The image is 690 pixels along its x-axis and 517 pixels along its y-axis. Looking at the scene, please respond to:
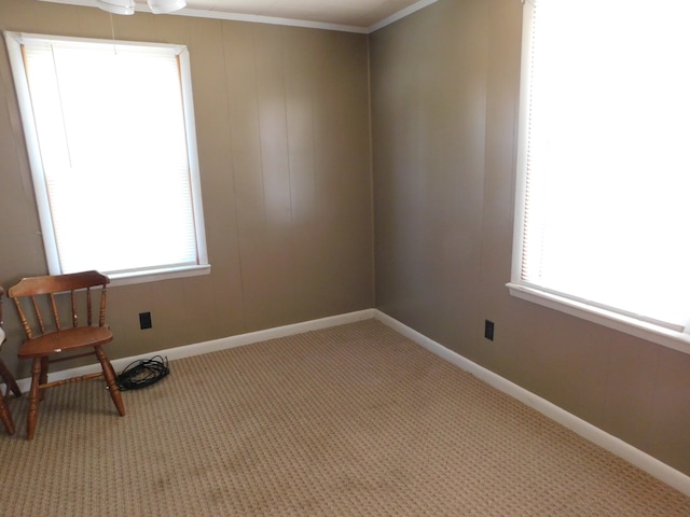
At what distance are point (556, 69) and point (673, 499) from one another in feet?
6.04

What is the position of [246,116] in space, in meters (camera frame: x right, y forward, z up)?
(-0.66, 3.06, 0.95)

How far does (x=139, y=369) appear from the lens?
2.95m

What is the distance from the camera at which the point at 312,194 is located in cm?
338

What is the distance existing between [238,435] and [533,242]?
177 cm

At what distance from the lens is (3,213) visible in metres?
2.55

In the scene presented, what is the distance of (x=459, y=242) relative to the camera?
275cm

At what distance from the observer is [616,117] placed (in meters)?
1.85

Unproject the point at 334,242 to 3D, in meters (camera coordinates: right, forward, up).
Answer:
(-0.08, 3.54, 0.12)

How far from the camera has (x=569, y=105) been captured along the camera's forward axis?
80.3 inches

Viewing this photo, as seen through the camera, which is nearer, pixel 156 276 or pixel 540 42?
pixel 540 42

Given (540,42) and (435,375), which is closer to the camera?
(540,42)

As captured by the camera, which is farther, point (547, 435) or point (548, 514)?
point (547, 435)

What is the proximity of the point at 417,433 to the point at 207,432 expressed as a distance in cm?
106

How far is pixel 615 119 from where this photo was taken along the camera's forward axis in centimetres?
186

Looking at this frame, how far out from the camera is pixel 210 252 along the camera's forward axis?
3.11 metres

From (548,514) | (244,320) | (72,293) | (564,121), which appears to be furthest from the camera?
(244,320)

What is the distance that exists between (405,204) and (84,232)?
207 centimetres

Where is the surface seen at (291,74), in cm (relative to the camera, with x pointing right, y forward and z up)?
(-37, 314, 127)

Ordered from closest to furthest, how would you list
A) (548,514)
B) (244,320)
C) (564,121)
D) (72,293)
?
(548,514) → (564,121) → (72,293) → (244,320)

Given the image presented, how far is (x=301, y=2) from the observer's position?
8.88 ft

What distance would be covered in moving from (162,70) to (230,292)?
4.90 feet

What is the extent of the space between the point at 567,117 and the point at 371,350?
1902 mm
